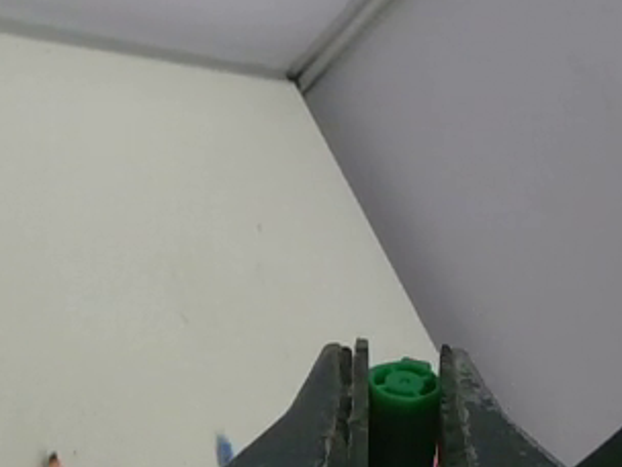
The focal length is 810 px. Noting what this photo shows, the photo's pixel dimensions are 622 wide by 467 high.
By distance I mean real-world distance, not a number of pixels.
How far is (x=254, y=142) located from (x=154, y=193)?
0.167m

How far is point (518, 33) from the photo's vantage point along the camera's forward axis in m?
0.815

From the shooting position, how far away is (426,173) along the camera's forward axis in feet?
2.948

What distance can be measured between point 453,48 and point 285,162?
0.725 feet

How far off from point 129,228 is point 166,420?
0.170 meters

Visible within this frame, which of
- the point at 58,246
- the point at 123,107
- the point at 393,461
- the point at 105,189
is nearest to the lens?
the point at 393,461

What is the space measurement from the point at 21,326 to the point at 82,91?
0.846 ft

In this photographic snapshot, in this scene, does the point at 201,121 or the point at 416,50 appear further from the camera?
the point at 416,50

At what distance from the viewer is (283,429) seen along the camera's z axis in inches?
4.06

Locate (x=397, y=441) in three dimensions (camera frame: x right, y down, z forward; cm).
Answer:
(1.4, 3.3, 12.6)

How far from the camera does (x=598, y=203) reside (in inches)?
29.77

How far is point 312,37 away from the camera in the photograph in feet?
3.151

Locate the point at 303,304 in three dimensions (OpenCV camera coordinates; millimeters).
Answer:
(-5, 66, 749)

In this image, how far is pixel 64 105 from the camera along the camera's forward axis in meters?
0.714

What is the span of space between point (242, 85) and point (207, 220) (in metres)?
0.221

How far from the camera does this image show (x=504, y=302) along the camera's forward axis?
82.9 centimetres

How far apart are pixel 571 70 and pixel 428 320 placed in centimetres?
31.0

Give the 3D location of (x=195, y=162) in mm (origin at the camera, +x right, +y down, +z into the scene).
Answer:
(-106, -65, 775)

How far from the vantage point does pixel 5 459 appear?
503 millimetres

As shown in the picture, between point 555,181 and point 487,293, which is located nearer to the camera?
point 555,181

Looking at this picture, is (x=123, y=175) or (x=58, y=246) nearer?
(x=58, y=246)

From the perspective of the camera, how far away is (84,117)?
2.360 ft

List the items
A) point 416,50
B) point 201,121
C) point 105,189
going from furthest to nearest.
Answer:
1. point 416,50
2. point 201,121
3. point 105,189
